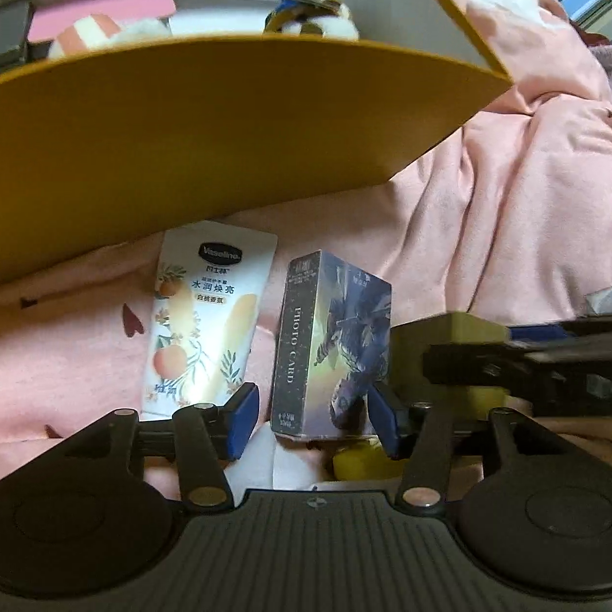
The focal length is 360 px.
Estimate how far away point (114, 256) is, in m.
0.15
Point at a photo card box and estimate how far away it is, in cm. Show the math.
Position in the image: (331, 344)
Endpoints: (323, 441), (339, 259)
Size in pixels = √((339 − 323)² + (441 − 259)²) = 183 px
True size ≈ 8.4 cm
Depth = focal length × true size / size in pixels = 360 × 8.4 / 183 = 16.5 cm
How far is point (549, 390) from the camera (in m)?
0.10
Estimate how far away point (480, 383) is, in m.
0.13
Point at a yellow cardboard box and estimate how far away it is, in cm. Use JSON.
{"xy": [197, 140], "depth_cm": 10.5}
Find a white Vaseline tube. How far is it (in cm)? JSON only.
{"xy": [204, 320], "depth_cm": 15.1}
